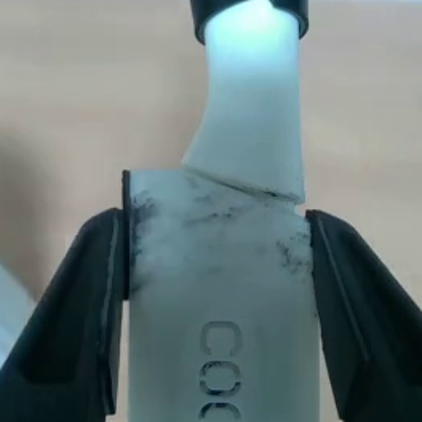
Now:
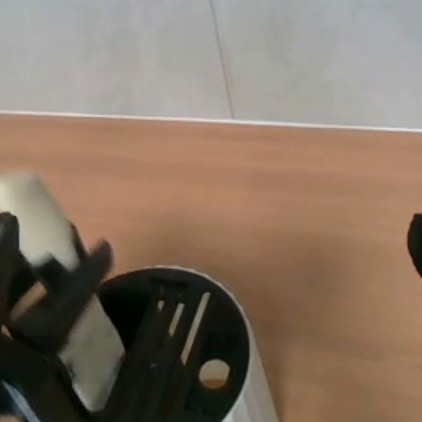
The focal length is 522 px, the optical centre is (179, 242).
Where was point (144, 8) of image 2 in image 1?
out of view
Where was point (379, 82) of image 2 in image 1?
out of view
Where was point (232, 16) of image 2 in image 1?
out of view
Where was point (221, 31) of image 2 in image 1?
out of view
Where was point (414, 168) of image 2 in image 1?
hidden
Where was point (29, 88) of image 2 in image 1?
out of view
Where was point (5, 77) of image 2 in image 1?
out of view
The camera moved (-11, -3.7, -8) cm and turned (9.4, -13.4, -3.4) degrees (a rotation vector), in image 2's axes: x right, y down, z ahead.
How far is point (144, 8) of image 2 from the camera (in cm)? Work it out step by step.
Same point in image 1: out of view, so can't triangulate
Estimated depth ~ 70.3 cm
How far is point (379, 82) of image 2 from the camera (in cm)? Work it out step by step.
Same point in image 1: out of view, so can't triangulate
Estimated depth ~ 66.0 cm
